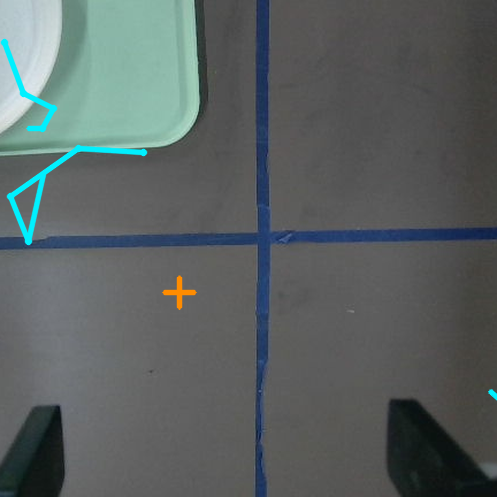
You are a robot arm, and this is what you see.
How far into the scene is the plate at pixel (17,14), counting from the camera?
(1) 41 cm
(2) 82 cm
1
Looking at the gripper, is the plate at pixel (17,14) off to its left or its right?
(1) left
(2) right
1
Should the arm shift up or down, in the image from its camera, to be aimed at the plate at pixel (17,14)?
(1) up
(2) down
1
